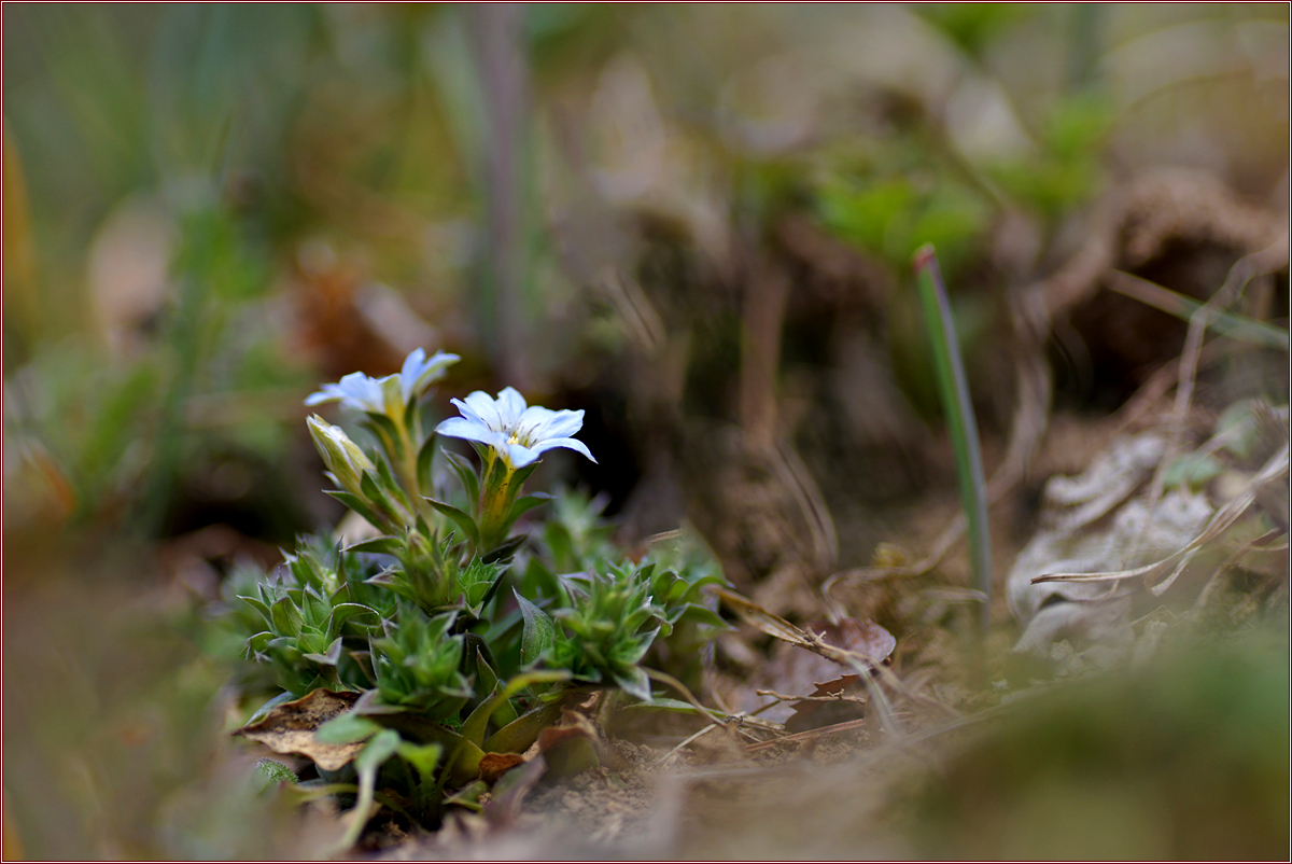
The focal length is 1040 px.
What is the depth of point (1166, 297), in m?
0.142
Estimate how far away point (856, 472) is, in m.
0.149
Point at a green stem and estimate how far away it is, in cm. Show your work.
Pixel: (958, 431)
Endpoints: (928, 245), (982, 671)
Apparent size = √((982 - 928)² + (671 - 245)²) = 429 px
Physical size ≈ 4.5 cm
Depth = focal length × physical size / apparent size = 1040 × 4.5 / 429 = 10.9 cm
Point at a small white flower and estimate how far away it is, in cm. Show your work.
Pixel: (513, 427)
Endpoints: (437, 426), (587, 448)
Apparent size = √((587 - 437)² + (448 - 426)²) = 152 px
Physical size ≈ 1.4 cm
Depth = focal length × physical size / apparent size = 1040 × 1.4 / 152 = 9.6 cm
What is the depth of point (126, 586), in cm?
15.2
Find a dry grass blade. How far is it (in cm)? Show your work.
Pixel: (820, 649)
Endpoints: (712, 586), (898, 726)
Apparent size = √((898 - 712)² + (726 - 586)²) = 233 px
Physical size ≈ 2.3 cm
Depth = focal length × physical size / apparent size = 1040 × 2.3 / 233 = 10.3 cm
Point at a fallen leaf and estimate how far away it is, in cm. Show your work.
Pixel: (303, 728)
Endpoints: (234, 733), (364, 742)
Apparent size = √((364 - 234)² + (742 - 733)²) = 130 px
Physical size ≈ 1.1 cm
Depth = focal length × physical size / apparent size = 1040 × 1.1 / 130 = 8.8 cm
